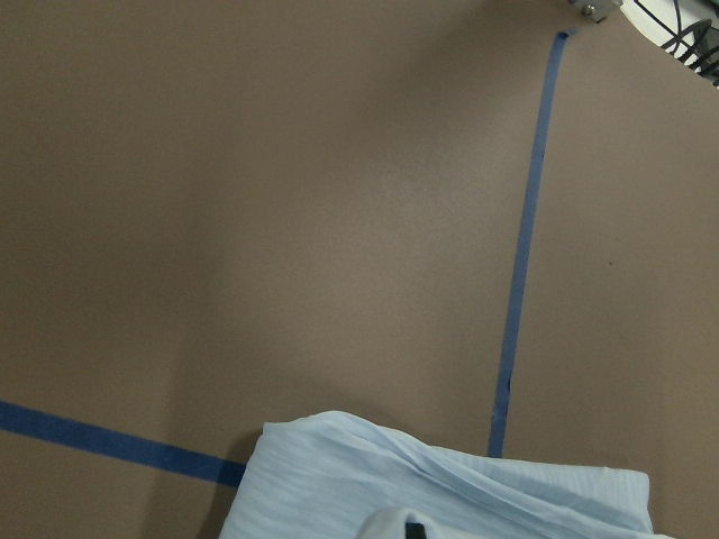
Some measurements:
- So how far away from us is the spot at pixel (21, 112) in this picture (cm)? Roughly is fine. Leave out the unit.
= 23
- Estimate how far from the lens the spot at pixel (255, 39) is. In cm, please. Roughly is fine. Leave out the unit.
= 28
- What's the distance to the spot at pixel (413, 236) from the camera position (cm)? Roughly is fine. Leave out the unit.
= 29
- Taking 83 cm as the threshold, is the spot at pixel (533, 113) beyond it from the camera?
= no
- From where this photo was taken, how far away is the spot at pixel (616, 312) (cm)? Roughly is fine. Leave out the unit.
= 34
